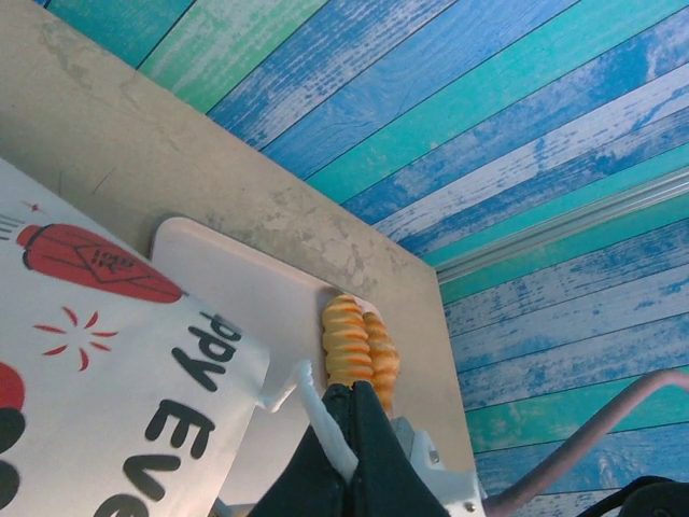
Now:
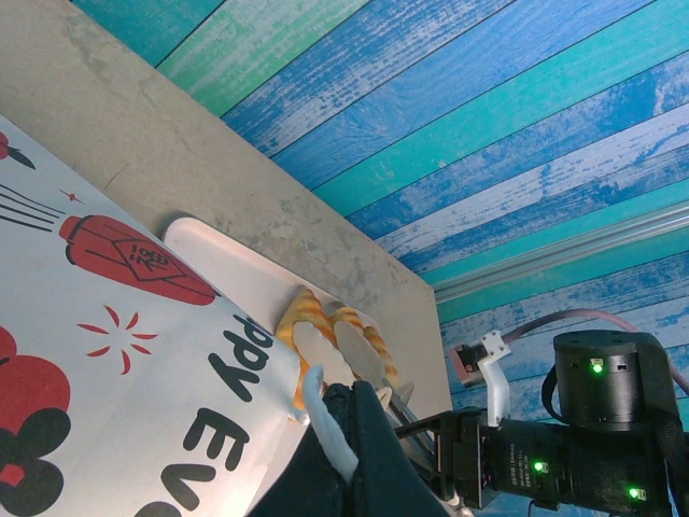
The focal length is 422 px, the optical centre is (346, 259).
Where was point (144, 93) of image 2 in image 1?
[127, 95]
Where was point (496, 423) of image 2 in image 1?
moved
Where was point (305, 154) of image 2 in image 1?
[294, 144]
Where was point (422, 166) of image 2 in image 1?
[413, 148]
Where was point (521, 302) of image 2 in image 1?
[523, 278]
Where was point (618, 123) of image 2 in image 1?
[610, 91]
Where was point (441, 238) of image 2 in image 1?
[440, 219]
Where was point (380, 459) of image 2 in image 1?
on the gripper
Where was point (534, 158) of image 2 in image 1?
[527, 133]
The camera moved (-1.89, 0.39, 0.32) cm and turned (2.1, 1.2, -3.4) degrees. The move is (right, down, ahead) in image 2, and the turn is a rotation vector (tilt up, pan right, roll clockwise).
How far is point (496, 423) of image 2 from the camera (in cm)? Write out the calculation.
Same point in image 1: it moved, so can't triangulate
Depth by eye: about 33.6 cm
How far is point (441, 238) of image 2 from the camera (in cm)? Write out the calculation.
Same point in image 1: (440, 219)
Lens distortion: small
Corrected for the turn = (440, 219) rotated by (-2.1, -1.2, 3.4) degrees = (432, 240)
Disparity in x = 432 - 441 = -9 px, too small to triangulate
Depth by eye: about 83.6 cm
